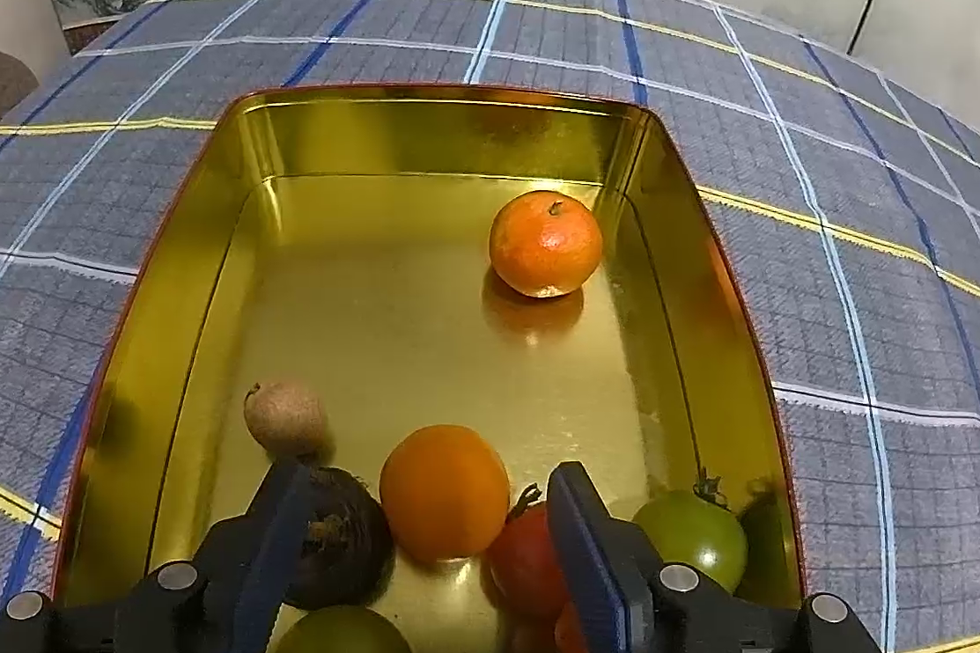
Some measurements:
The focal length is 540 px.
will need to grip the orange seen at (445, 487), how wide is it
[1] 8.4 cm
[2] 5.2 cm
[3] 3.3 cm
[3]

How far away does the orange seen at (445, 487) sit from the point where this was shot?
[1] 12.7 cm
[2] 7.6 cm
[1]

